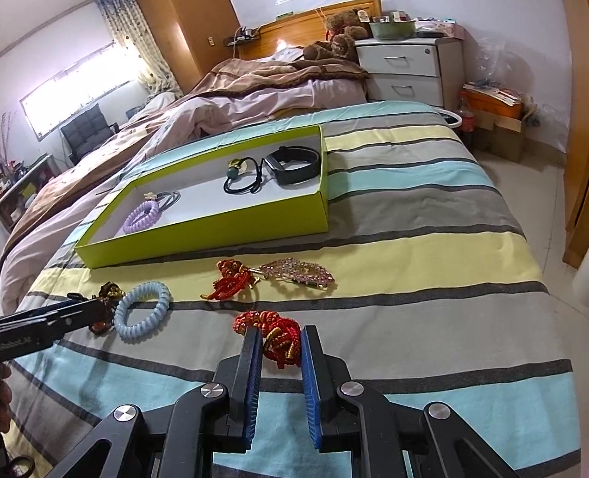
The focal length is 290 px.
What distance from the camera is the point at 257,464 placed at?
9.8 cm

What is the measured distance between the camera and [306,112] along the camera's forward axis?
1085 millimetres

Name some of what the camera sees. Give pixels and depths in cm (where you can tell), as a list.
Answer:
- sparkly pink clip (299, 272): 18.2 cm
- big red knot (269, 330)

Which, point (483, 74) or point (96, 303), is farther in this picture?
point (483, 74)

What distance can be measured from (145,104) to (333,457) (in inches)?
126.83

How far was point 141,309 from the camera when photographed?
7.89 inches

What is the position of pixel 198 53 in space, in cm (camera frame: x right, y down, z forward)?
(-79.5, -163.9, 200.0)

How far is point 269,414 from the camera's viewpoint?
0.12 m

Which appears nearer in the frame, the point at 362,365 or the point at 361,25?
the point at 362,365

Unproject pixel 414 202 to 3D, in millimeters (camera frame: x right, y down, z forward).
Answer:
(93, -29, 207)

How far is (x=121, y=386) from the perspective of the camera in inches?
5.72

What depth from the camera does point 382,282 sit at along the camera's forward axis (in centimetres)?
16.4

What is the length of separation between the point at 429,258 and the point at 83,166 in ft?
6.14

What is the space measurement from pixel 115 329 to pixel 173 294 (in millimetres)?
61

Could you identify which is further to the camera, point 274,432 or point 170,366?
point 170,366

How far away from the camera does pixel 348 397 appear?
6.9 cm

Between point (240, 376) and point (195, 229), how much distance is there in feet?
0.52

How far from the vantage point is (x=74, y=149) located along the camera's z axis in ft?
6.67
